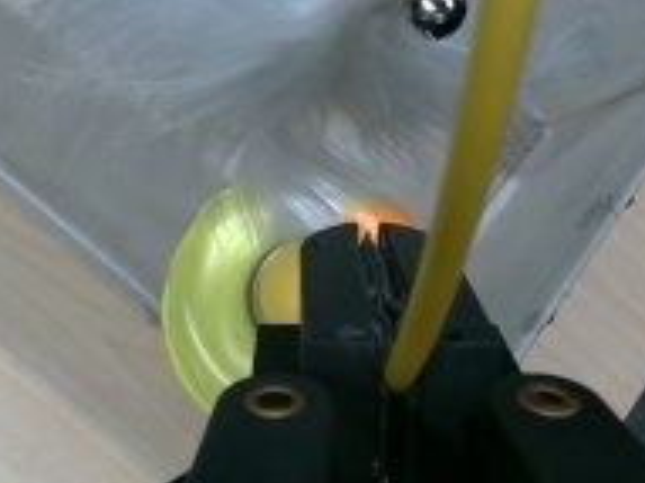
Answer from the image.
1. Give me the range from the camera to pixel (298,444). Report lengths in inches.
Somewhere near 2.7 inches.
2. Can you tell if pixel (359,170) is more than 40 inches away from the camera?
Nope
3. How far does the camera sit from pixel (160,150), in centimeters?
It's about 47.6 centimeters away.
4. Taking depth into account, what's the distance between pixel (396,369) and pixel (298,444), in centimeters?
About 1.8 centimeters apart.
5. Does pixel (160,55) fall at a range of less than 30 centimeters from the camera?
Nope
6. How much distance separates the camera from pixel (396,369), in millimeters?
Maybe 82 millimeters.
